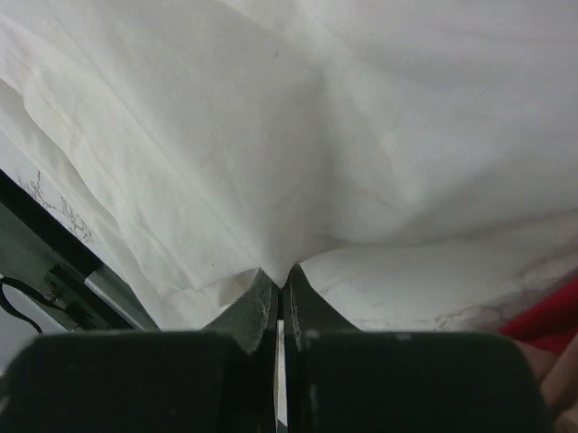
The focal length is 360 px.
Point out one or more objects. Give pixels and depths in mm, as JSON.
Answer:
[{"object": "white t-shirt", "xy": [362, 117], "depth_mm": 129}]

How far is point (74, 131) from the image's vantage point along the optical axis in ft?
0.623

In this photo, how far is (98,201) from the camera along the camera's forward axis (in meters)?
0.217

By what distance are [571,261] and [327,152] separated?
0.313ft

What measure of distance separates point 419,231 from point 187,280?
126 mm

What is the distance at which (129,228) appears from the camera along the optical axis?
0.198 m

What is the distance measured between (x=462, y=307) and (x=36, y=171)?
26.3cm

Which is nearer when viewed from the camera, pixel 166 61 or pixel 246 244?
pixel 166 61

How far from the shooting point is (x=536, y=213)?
0.403ft

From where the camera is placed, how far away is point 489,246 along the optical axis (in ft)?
0.445

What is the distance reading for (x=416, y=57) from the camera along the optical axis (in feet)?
0.365

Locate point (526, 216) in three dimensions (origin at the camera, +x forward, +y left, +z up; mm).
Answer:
(124, -82, 0)

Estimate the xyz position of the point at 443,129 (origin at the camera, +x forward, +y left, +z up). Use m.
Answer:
(0.120, -0.051, 0.029)

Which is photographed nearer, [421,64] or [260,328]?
[260,328]

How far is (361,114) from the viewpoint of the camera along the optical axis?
0.129 m

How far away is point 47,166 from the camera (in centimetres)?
21.8

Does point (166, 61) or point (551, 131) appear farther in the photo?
point (166, 61)

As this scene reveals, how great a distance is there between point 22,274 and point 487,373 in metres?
0.391
